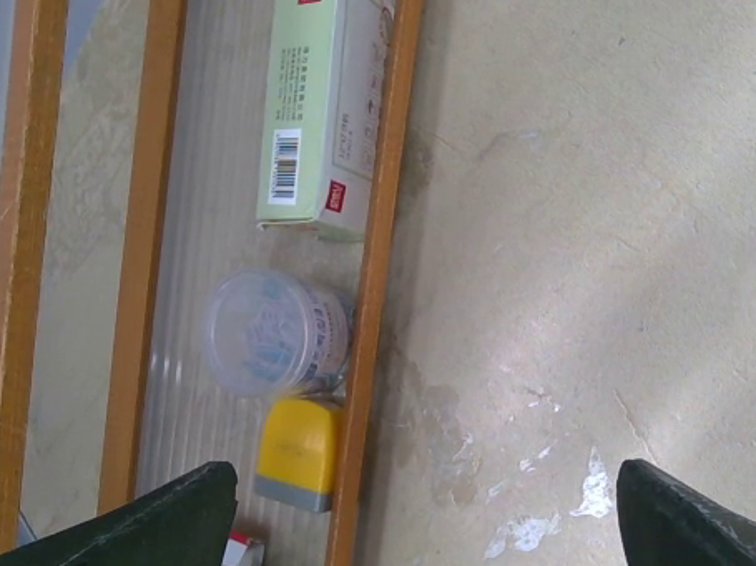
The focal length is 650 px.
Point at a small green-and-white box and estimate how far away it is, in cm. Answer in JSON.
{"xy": [331, 29], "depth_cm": 26.8}
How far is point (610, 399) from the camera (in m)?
0.273
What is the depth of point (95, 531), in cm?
9.8
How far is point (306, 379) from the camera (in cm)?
30.2
